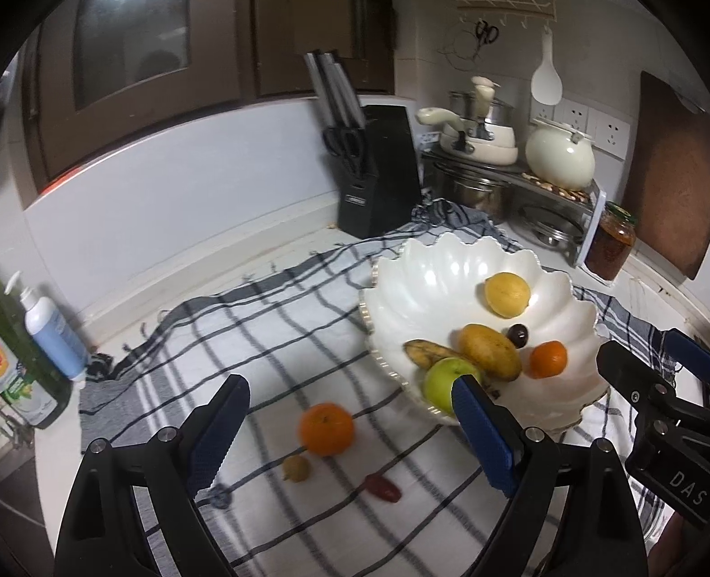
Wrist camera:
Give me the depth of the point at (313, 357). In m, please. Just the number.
0.298
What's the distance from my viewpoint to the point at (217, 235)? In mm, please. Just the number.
408
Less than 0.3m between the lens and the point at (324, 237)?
no
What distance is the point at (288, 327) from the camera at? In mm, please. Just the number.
332
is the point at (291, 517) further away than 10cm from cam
yes
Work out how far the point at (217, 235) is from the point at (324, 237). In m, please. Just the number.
0.193
